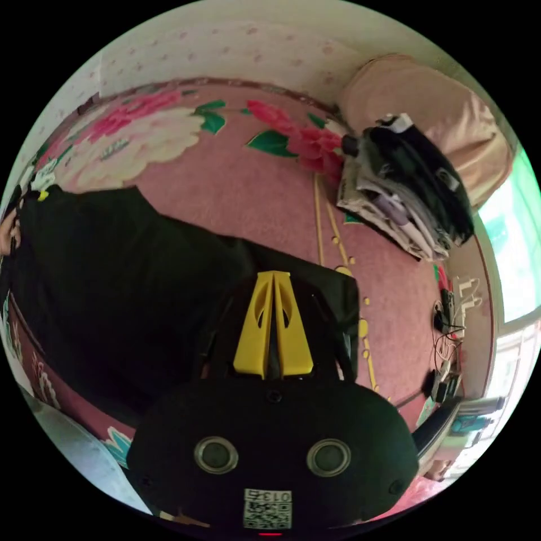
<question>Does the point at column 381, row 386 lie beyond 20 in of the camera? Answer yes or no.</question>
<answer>no</answer>
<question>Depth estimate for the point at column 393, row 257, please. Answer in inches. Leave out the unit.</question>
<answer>16.6</answer>
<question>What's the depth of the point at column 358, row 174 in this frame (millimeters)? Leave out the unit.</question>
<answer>359</answer>
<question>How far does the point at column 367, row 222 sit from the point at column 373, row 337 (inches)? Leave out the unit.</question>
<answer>13.3</answer>
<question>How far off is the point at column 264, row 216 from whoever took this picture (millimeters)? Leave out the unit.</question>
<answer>328</answer>
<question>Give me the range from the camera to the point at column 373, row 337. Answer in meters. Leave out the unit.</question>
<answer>0.315</answer>
